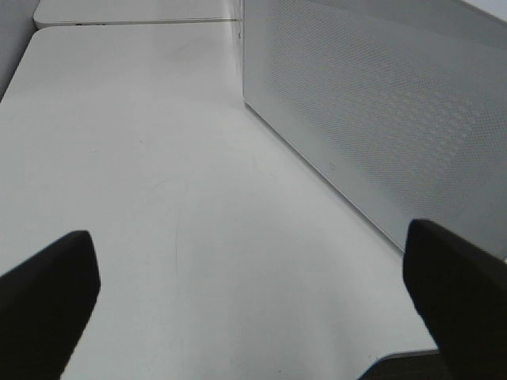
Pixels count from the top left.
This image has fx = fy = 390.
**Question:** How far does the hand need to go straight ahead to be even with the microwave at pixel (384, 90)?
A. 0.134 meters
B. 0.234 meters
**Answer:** B

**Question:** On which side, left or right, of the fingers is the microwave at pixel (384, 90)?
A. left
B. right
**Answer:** B

